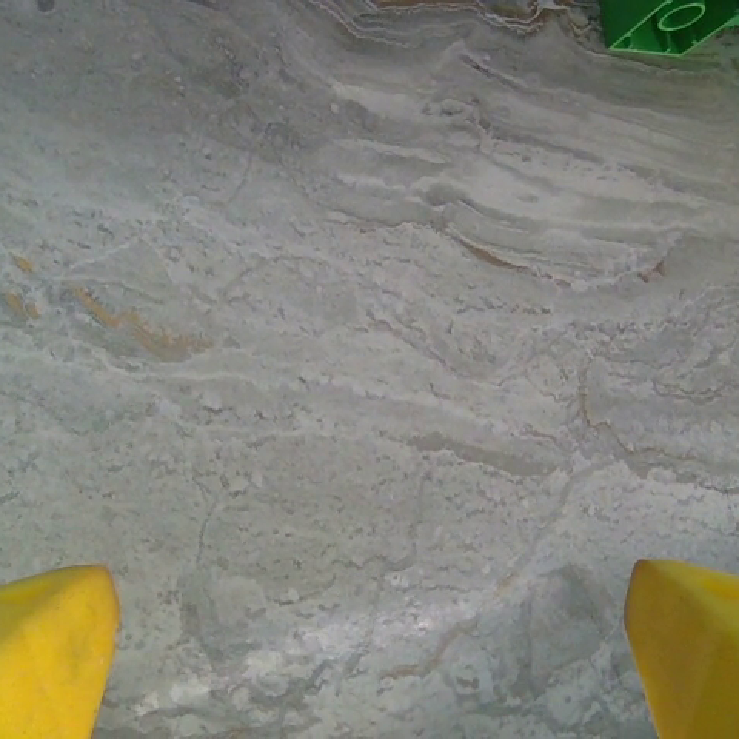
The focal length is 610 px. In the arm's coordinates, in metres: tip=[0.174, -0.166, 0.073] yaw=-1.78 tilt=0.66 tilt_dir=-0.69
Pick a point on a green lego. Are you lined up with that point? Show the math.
Green lego: pixel (641, 26)
Spot straight below the gripper: (285, 540)
Offset right in the picture ≈ 0.111 m
Offset up in the picture ≈ 0.159 m
Picture right, in the arm's axes = (cos(yaw), sin(yaw)) = (cos(-1.78), sin(-1.78)) = (-0.208, -0.978)
Picture up, in the arm's axes = (-sin(yaw), cos(yaw)) = (0.978, -0.208)
Move = offset right * picture right + offset up * picture up = 0.111 * (-0.208, -0.978) + 0.159 * (0.978, -0.208) = (0.132, -0.142) m
Target = tip + move = (0.174, -0.166) + (0.132, -0.142) = (0.306, -0.308) m
Length of the move = sqrt(0.132^2 + (-0.142)^2) = 0.194 m
Lined up (within 0.02 m)? 0.194 >= 0.02, so no
